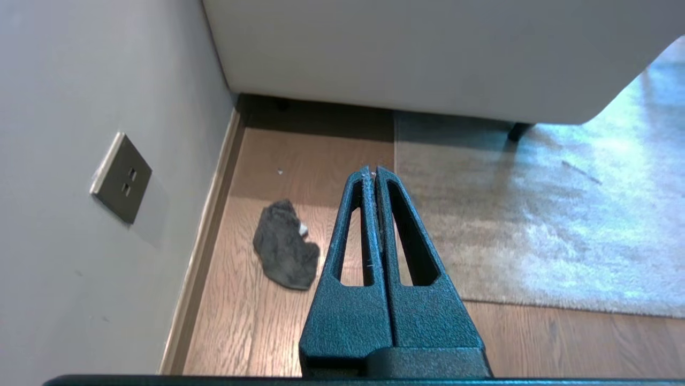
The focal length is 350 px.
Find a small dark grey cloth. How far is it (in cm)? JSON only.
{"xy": [289, 255], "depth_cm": 72.5}
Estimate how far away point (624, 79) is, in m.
0.686
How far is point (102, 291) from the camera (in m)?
0.410
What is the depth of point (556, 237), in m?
0.833
